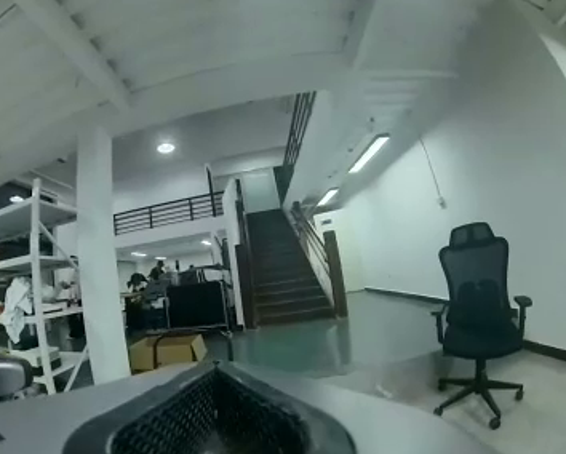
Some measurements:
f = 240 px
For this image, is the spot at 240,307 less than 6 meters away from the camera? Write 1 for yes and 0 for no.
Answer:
1
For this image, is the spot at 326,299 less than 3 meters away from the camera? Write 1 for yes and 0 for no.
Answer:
0
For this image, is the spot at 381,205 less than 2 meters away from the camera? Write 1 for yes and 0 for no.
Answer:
0
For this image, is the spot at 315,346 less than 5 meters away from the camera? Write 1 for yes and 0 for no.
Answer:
1
